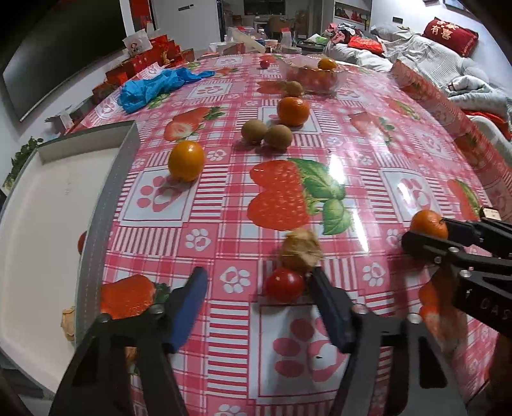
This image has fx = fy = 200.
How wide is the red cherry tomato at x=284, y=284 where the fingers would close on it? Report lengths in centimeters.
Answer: About 2.3 cm, judging by the image.
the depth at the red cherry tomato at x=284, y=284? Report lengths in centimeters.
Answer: I'd say 10.5 cm.
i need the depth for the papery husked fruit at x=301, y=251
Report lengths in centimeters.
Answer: Approximately 10.8 cm.
